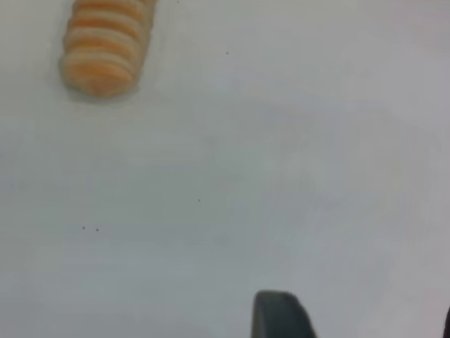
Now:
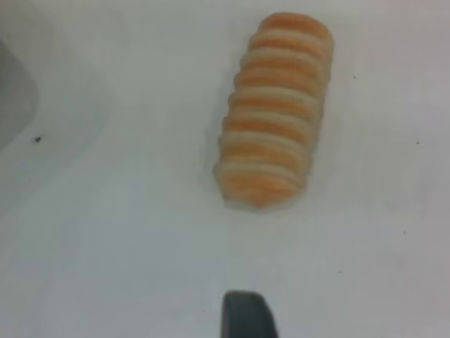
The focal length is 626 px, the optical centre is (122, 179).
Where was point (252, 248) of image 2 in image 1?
[92, 134]
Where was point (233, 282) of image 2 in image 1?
[76, 161]
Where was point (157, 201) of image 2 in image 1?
[6, 94]
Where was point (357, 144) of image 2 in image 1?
[180, 53]
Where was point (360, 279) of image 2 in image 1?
[182, 157]
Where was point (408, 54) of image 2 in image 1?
out of view
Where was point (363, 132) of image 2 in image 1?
[185, 44]
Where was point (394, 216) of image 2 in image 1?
[209, 109]
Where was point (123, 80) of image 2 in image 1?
out of view
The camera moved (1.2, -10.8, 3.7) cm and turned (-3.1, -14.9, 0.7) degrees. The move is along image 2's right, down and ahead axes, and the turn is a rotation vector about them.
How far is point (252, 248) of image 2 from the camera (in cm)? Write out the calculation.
Match in image 1: (92, 134)
Lens distortion: small
Without the rotation = (92, 134) rotated by (3.1, 14.9, -0.7) degrees = (256, 98)
Parallax in y = 98 - 248 = -150 px
Pixels from centre = 98 - 179 = -81 px
Depth = (focal length * move down - pixels from centre * move ahead) / parallax = (626 * (-10.8) - (-81) * 3.7) / (-150) = (-6760.8 - (-299.7)) / (-150) = -6461.1 / (-150) = 43.1 cm
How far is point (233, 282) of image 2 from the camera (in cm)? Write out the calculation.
Match in image 1: (76, 161)
Lens distortion: small
Without the rotation = (76, 161) rotated by (3.1, 14.9, -0.7) degrees = (240, 126)
Parallax in y = 126 - 282 = -156 px
Pixels from centre = 126 - 179 = -53 px
Depth = (focal length * move down - pixels from centre * move ahead) / parallax = (626 * (-10.8) - (-53) * 3.7) / (-156) = (-6760.8 - (-196.1)) / (-156) = -6564.7 / (-156) = 42.1 cm
